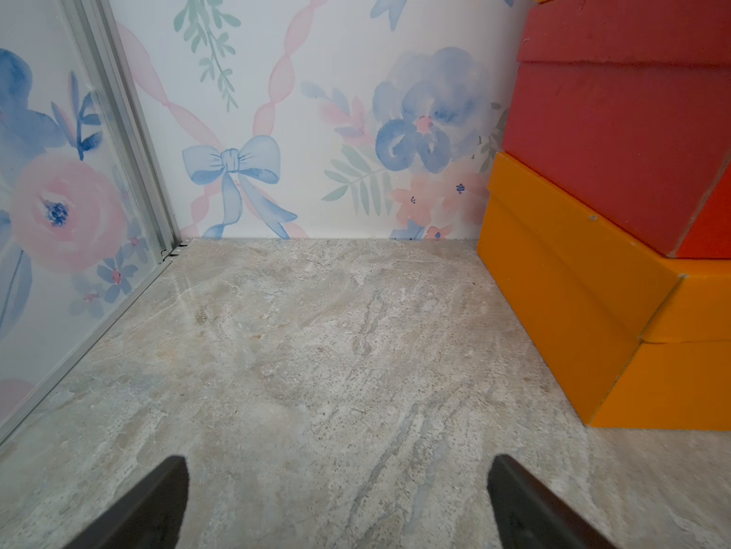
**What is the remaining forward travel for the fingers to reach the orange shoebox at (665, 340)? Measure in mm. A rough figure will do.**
80

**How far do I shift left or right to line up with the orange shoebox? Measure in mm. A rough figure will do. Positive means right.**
178

